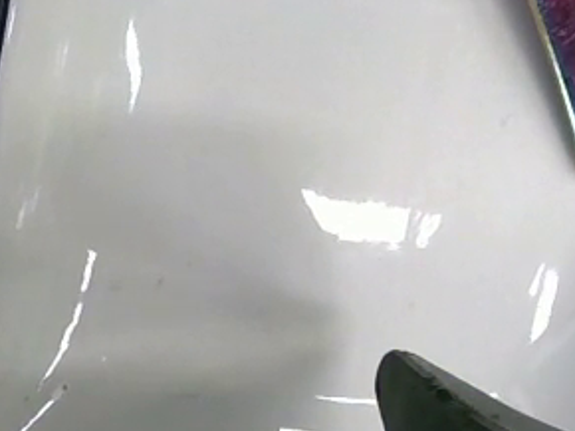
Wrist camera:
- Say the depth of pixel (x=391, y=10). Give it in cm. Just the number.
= 14.7
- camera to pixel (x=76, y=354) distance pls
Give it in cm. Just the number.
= 14.5
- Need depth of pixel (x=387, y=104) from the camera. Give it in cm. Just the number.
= 15.3
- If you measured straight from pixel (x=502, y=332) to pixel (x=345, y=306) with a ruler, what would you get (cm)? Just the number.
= 3.9
